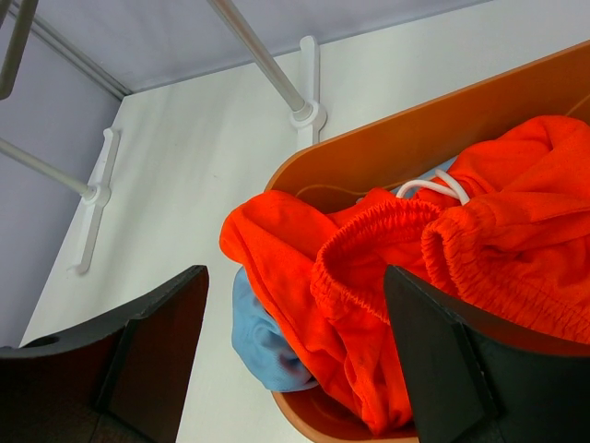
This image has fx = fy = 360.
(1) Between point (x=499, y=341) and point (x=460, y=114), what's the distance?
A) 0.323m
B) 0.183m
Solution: A) 0.323m
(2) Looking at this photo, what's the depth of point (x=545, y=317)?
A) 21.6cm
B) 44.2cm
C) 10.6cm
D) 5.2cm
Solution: A) 21.6cm
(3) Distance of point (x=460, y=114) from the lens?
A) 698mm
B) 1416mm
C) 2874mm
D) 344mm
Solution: D) 344mm
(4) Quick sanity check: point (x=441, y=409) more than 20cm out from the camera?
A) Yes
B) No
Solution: B) No
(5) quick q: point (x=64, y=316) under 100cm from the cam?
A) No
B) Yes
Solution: B) Yes
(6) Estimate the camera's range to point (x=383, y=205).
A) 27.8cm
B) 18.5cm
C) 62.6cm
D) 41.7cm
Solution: A) 27.8cm
